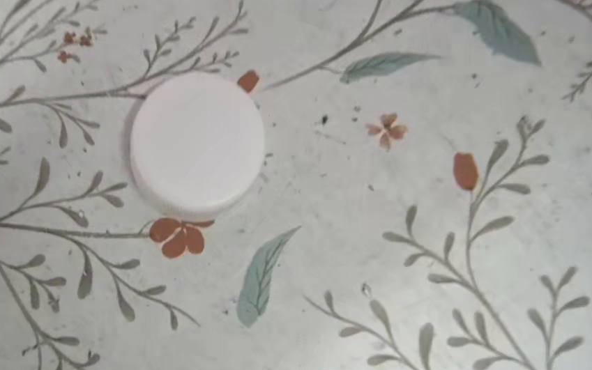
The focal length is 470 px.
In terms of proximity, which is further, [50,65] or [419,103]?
[419,103]

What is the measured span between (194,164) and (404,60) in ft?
0.244

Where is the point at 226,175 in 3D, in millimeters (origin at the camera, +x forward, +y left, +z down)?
(141, 22, -3)

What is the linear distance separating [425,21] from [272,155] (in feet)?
0.210

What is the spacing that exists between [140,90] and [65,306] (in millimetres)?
69

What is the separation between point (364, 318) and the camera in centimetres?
14.9

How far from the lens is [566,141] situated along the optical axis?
0.581 ft

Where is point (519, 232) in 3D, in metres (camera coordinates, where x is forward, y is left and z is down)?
(0.167, -0.063, 0.015)

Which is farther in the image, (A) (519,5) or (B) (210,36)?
(A) (519,5)

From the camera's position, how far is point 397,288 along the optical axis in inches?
6.06

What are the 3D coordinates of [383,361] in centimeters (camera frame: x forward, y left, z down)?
(14.8, -2.5, 5.0)

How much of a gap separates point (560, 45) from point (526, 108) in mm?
22

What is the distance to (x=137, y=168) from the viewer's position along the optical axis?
0.457 ft

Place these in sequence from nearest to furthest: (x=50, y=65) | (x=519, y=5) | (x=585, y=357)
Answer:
(x=50, y=65) < (x=585, y=357) < (x=519, y=5)

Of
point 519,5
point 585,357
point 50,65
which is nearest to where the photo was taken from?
point 50,65

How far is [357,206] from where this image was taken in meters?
0.157

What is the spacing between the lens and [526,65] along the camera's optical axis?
180 millimetres

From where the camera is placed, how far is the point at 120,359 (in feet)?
0.420

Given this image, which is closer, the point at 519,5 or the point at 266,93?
the point at 266,93

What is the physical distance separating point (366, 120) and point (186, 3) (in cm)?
6.8

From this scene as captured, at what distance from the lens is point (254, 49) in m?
0.161

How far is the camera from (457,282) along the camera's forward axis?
0.159 metres

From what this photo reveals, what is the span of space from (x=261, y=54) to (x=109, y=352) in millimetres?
101
